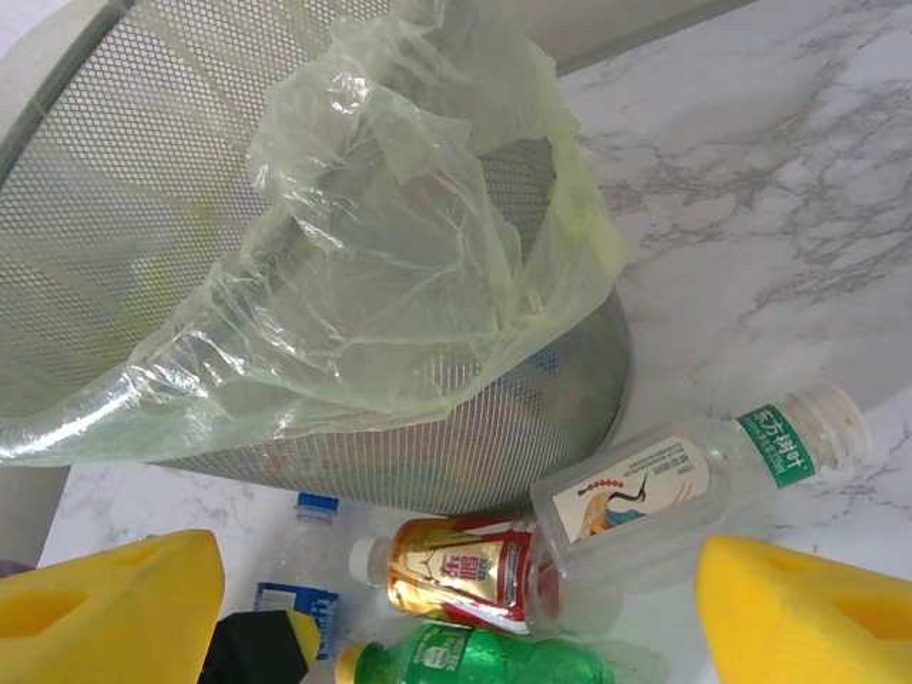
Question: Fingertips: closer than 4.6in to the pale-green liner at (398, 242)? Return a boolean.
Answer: true

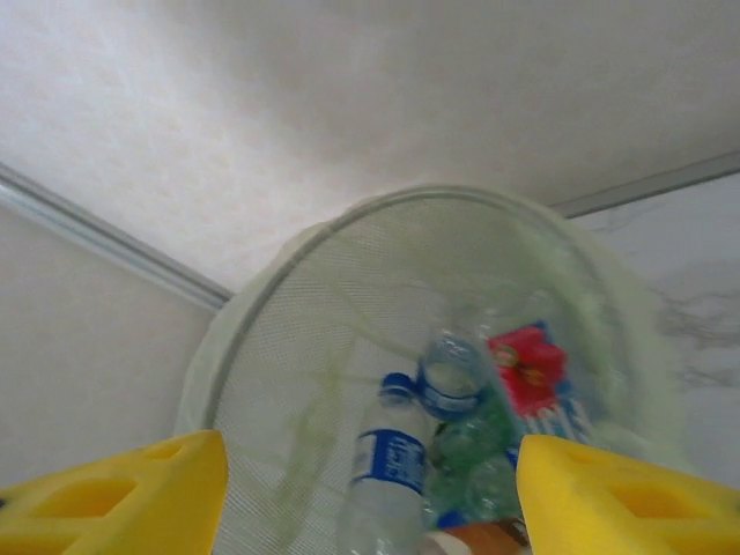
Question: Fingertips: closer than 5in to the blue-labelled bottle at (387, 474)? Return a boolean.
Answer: false

